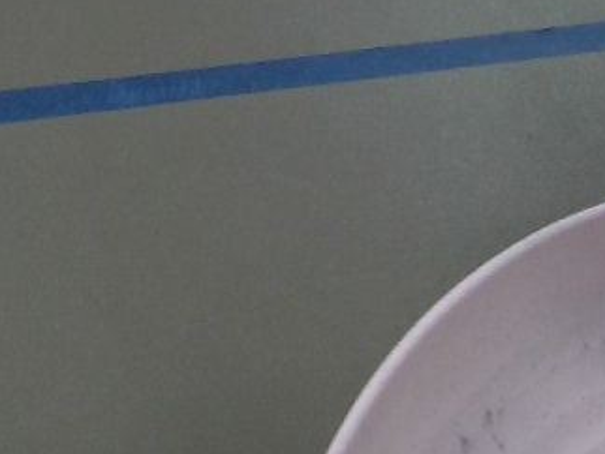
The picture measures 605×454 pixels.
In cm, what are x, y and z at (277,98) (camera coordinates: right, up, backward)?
(-0.7, 3.4, -22.8)

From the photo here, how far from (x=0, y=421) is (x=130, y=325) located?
0.034 m

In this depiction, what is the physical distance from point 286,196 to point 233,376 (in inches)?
1.88

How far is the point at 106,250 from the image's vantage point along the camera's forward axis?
203 mm

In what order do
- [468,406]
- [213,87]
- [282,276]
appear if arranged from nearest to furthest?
[468,406], [282,276], [213,87]

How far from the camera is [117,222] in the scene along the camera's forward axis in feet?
0.677

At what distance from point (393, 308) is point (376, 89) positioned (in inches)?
2.48

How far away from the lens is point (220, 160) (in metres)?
0.217

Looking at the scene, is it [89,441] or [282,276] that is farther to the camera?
[282,276]

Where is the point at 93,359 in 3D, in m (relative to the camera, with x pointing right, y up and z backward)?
(-0.046, -0.029, -0.190)

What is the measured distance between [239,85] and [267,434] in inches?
3.62

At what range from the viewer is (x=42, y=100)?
219 mm

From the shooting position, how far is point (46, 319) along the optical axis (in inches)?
7.61

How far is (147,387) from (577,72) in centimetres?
14.4

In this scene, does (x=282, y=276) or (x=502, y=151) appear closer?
(x=282, y=276)

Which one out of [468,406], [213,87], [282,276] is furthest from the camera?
[213,87]

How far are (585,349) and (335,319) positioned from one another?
0.054 metres

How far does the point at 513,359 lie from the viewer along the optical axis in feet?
0.605

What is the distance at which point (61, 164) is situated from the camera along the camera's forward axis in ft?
0.696

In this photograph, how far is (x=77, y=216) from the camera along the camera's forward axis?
206 mm

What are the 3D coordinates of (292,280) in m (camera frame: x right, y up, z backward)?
(-0.002, -0.013, -0.205)

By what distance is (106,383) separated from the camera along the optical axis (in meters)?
0.188

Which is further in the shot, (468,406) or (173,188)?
(173,188)
